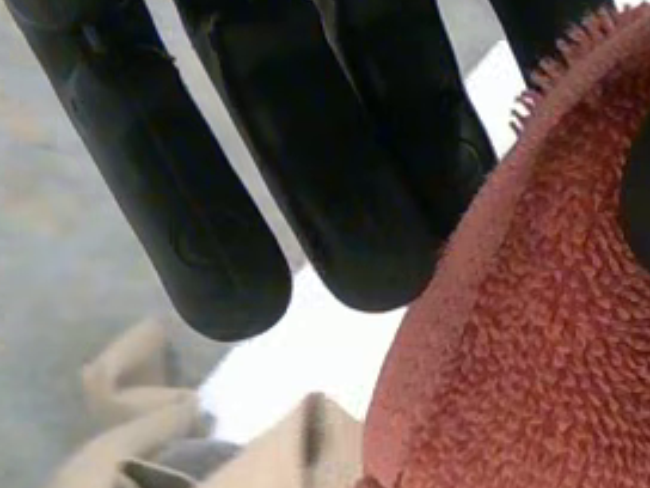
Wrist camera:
[INFO] distance camera to the spot at (8, 379) (mm): 613
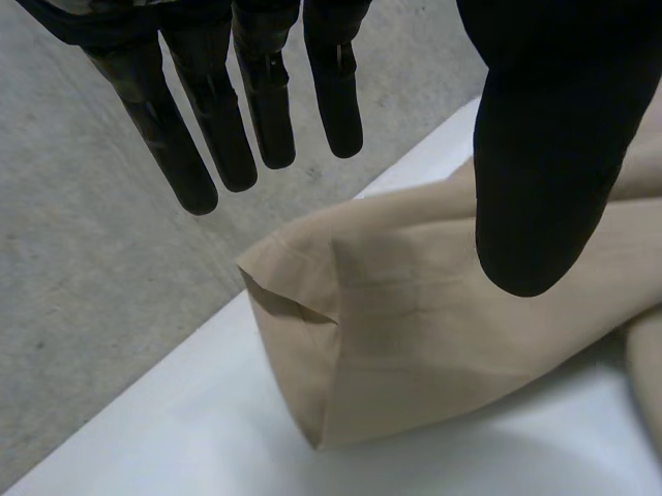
[INFO] distance camera to the spot at (227, 305) (mm): 547
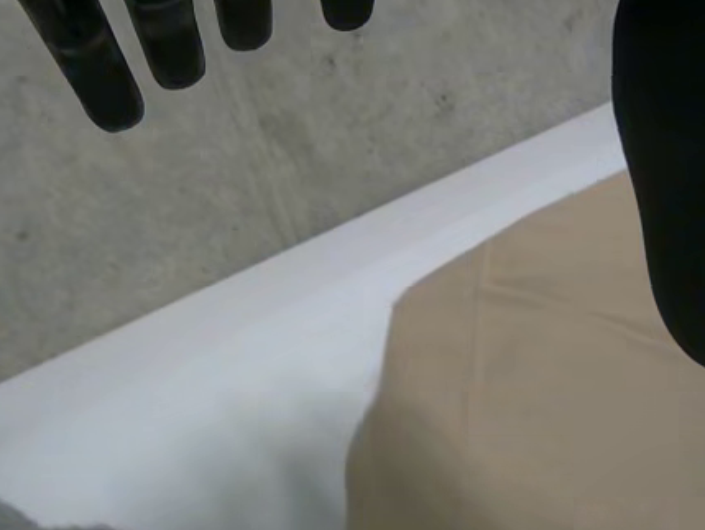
[INFO] distance camera to the spot at (74, 69) (mm): 133
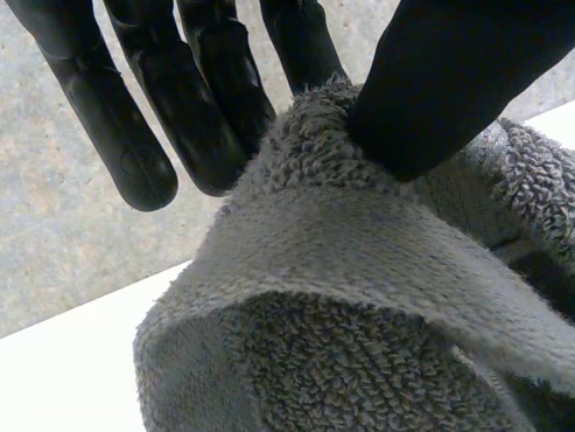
[INFO] distance camera to the spot at (165, 278) (mm): 608
